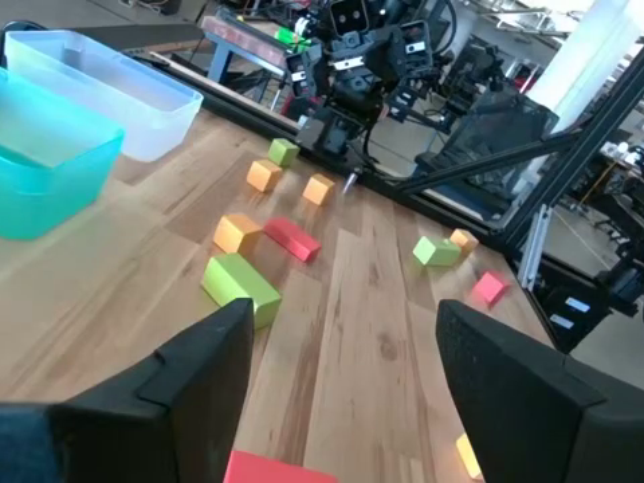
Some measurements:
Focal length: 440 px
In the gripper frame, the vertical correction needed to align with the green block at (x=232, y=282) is 9 centimetres down.
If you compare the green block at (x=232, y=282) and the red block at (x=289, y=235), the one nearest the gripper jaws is the green block.
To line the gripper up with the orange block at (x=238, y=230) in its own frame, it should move 8 centimetres left and 7 centimetres down.
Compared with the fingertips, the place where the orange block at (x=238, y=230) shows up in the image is higher.
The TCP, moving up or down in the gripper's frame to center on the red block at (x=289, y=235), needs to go 9 centimetres down.
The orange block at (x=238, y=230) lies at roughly 40 centimetres from the camera.
